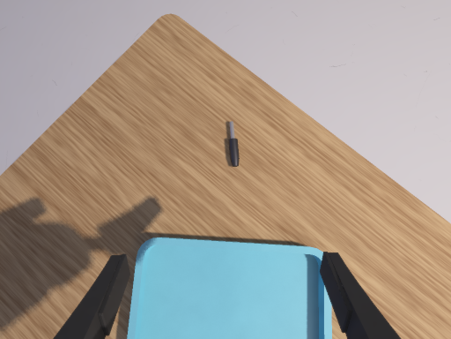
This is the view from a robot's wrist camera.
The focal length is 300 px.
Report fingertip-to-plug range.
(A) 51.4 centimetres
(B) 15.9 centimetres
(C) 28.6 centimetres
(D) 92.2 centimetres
(B) 15.9 centimetres
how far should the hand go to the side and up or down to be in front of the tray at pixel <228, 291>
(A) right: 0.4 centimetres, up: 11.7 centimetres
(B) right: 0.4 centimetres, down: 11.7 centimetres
(B) right: 0.4 centimetres, down: 11.7 centimetres
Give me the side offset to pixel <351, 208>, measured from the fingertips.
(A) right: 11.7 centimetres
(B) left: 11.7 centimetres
(A) right: 11.7 centimetres
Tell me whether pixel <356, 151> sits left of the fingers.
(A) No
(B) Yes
(A) No
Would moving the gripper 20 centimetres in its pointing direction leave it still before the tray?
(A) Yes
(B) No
(B) No
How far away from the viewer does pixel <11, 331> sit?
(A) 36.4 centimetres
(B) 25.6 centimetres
(B) 25.6 centimetres
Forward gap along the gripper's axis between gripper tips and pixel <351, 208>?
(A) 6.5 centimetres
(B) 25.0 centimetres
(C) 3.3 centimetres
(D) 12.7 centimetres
(D) 12.7 centimetres
